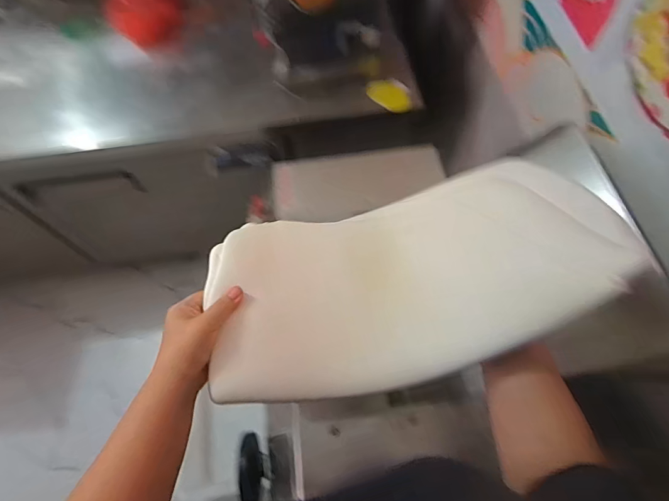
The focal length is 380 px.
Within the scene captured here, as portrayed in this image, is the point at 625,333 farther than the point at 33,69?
No

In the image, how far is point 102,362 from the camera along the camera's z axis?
1546mm

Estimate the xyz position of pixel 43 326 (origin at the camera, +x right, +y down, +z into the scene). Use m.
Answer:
(-1.196, 0.312, 1.580)

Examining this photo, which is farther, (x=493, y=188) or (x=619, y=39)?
(x=619, y=39)

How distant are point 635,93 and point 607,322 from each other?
306 millimetres

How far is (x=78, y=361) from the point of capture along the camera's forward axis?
154.5 centimetres

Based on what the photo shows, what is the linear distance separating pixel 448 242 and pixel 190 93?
96.1 centimetres

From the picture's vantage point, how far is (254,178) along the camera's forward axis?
1.134 metres

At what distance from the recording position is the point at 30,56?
1175mm

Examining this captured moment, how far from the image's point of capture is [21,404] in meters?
1.500

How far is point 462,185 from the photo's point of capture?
48.2 cm

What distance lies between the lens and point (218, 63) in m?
1.115

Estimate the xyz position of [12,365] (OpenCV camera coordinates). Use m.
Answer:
(-1.305, 0.465, 1.556)

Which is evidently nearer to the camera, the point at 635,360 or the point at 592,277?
the point at 592,277

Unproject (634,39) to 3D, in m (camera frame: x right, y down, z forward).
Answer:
(0.389, -0.274, 0.498)

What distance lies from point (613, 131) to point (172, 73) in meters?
1.076

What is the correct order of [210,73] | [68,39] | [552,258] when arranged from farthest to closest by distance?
1. [68,39]
2. [210,73]
3. [552,258]

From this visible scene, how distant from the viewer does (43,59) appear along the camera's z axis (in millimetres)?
1186

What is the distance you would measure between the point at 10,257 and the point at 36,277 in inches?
4.52

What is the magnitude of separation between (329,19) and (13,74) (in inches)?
39.00

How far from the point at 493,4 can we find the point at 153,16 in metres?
0.996

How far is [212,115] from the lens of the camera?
3.786ft

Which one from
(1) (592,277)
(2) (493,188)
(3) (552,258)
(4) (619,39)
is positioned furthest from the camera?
(4) (619,39)
